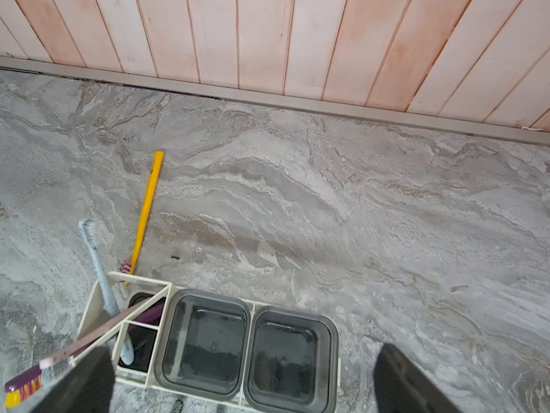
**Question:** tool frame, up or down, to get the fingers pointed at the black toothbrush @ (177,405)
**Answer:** down

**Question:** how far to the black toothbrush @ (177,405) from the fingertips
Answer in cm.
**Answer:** 33.8

